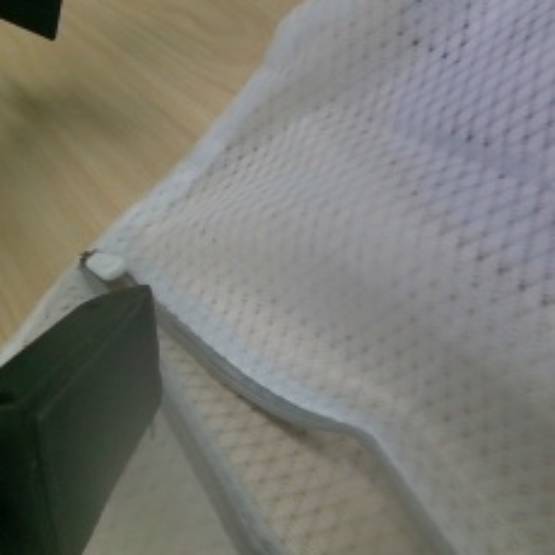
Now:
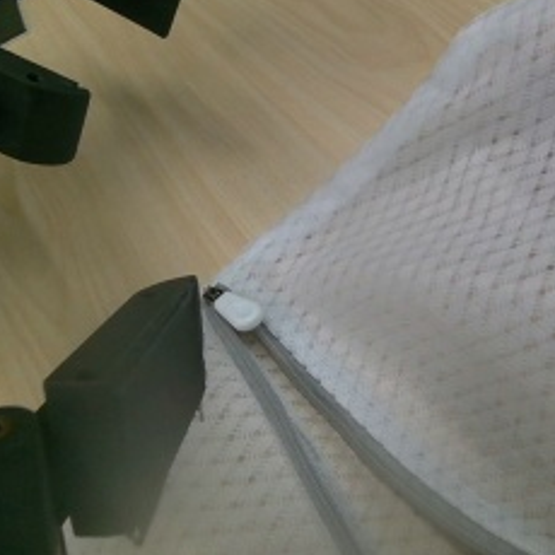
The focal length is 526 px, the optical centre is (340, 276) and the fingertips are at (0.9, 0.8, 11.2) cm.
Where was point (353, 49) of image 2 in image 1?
[216, 49]
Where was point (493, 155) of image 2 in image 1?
[315, 119]
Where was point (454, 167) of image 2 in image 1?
[287, 132]
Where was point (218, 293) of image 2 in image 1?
[91, 254]
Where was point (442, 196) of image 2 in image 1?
[278, 157]
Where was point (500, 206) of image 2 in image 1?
[325, 160]
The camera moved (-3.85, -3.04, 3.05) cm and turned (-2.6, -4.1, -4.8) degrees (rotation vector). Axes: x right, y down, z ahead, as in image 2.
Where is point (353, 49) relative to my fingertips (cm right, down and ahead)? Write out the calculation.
In image 1: (216, 49)
Lens distortion: small
Without the rotation = (216, 49) rotated by (2.6, 4.1, 4.8) degrees = (273, 15)
Disparity in x = 273 - 353 = -80 px
Pixels from centre = 273 - 340 = -67 px
Depth = (focal length × move right - pixels from centre × move ahead) / disparity = (526 × (-3.85) - (-67) × 3.05) / (-80) = (-2025.1 - (-204.35)) / (-80) = -1820.75 / (-80) = 22.8 cm
Right of the camera = (x - centre x) × depth / focal length = (353 - 340) × 22.8 / 526 = 0.6 cm
Down from the camera = (y - centre y) × depth / focal length = (49 - 276) × 22.8 / 526 = -9.8 cm
From the fingertips = (right, down, depth) - fingertips = (0.6, -9.8, 22.8) - (0.9, 0.8, 11.2) = (-0.3, -10.6, 11.6) cm
Between the fingers? no
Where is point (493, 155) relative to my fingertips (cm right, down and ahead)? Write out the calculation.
In image 1: (315, 119)
Lens distortion: small
Without the rotation = (315, 119) rotated by (2.6, 4.1, 4.8) degrees = (367, 93)
Disparity in x = 367 - 493 = -126 px
Pixels from centre = 367 - 340 = 27 px
Depth = (focal length × move right - pixels from centre × move ahead) / disparity = (526 × (-3.85) - 27 × 3.05) / (-126) = (-2025.1 - 82.35) / (-126) = -2107.45 / (-126) = 16.7 cm
Right of the camera = (x - centre x) × depth / focal length = (493 - 340) × 16.7 / 526 = 4.9 cm
Down from the camera = (y - centre y) × depth / focal length = (155 - 276) × 16.7 / 526 = -3.8 cm
From the fingertips = (right, down, depth) - fingertips = (4.9, -3.8, 16.7) - (0.9, 0.8, 11.2) = (4.0, -4.6, 5.5) cm
Between the fingers? no
